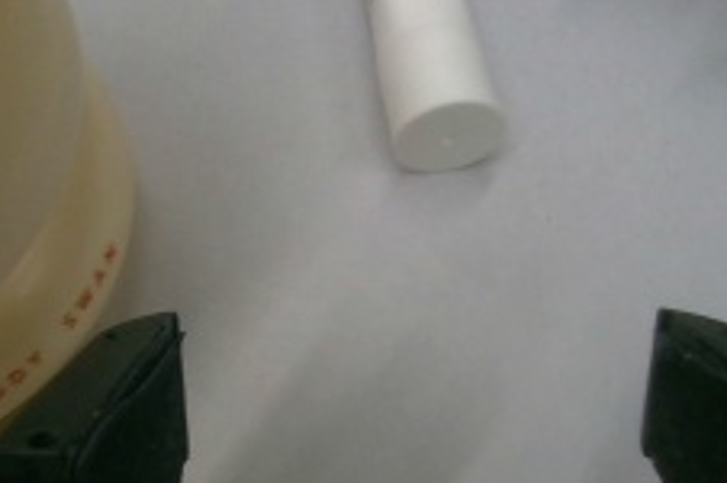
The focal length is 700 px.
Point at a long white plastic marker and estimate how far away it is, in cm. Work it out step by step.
Location: (445, 117)
Edge pixels: (377, 55), (475, 36)
Apparent span = √((475 - 377)² + (55 - 36)²) = 100 px
Real span ≈ 2.1 cm
Depth = focal length · real span / apparent span = 700 · 2.1 / 100 = 14.7 cm
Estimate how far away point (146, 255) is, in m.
0.151
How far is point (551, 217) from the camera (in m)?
0.158
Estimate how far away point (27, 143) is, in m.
0.099
